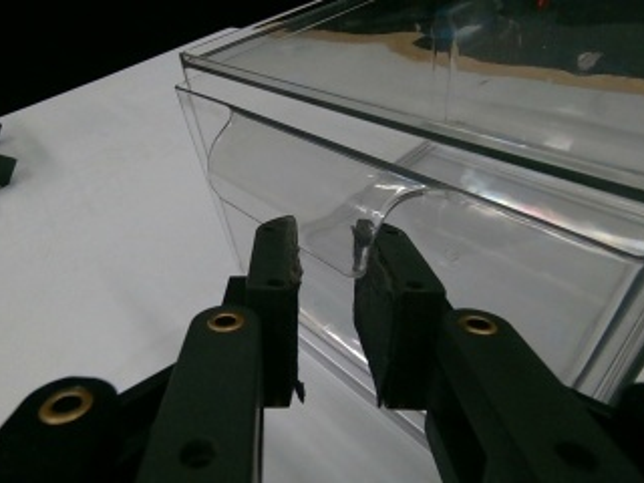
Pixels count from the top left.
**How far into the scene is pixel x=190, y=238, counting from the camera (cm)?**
25.6

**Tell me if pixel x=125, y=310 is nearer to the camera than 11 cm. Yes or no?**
No.

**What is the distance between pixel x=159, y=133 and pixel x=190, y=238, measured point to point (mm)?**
157

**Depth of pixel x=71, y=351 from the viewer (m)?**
0.201

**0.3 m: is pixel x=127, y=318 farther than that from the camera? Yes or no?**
No.

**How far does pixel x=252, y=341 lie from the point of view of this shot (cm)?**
6.7

